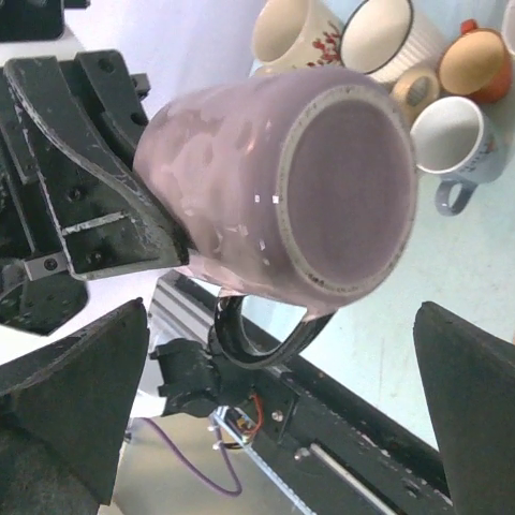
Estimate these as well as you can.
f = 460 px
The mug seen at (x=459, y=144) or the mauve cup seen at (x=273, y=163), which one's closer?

The mauve cup

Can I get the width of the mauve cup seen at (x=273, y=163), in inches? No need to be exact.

Around 3 inches

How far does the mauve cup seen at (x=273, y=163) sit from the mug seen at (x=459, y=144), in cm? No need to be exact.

Around 33 centimeters

